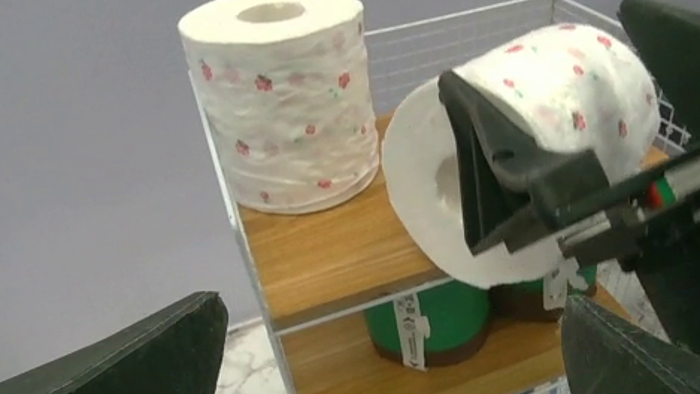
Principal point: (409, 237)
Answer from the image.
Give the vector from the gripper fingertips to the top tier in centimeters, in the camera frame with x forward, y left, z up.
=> 20.0, 3.0, 0.7
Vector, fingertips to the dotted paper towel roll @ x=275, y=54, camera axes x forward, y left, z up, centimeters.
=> 16.8, 6.7, 11.8
